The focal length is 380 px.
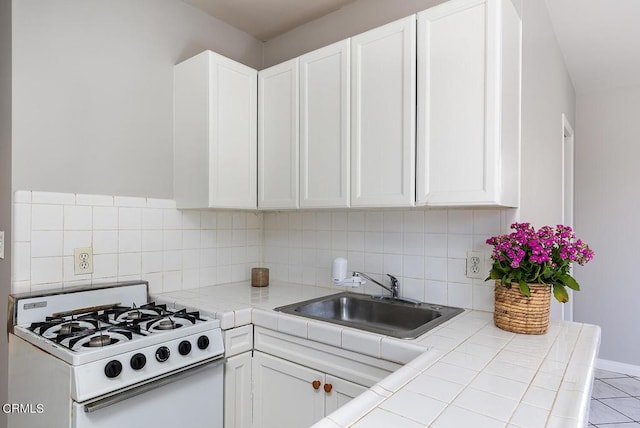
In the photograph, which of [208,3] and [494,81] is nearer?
[494,81]

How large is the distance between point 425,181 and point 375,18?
3.65ft

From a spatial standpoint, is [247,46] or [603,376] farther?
[603,376]

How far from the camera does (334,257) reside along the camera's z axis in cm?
230

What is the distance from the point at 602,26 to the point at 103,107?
304cm

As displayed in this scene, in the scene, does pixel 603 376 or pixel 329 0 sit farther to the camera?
pixel 603 376

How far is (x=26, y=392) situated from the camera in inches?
58.6

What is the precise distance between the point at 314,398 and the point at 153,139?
1.57m

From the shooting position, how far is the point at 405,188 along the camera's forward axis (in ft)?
5.33

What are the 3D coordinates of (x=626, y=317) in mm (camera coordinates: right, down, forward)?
(2708, 915, 3332)

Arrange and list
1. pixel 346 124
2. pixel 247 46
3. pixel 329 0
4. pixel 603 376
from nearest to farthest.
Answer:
1. pixel 346 124
2. pixel 329 0
3. pixel 247 46
4. pixel 603 376

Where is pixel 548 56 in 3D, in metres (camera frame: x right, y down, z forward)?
(1.41, -0.97, 2.32)

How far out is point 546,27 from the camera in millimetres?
2254

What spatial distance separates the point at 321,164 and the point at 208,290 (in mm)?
994

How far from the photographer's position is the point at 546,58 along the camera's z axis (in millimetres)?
2260

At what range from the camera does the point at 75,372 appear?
1.20 metres

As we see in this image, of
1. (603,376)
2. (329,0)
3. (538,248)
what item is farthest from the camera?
(603,376)

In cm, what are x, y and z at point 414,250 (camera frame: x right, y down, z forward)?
(50, 19, 199)

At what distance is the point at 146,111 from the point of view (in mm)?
2051

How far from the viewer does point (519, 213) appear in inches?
65.9

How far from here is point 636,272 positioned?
3297mm

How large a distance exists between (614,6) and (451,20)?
1456mm

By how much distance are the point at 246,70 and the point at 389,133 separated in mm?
993
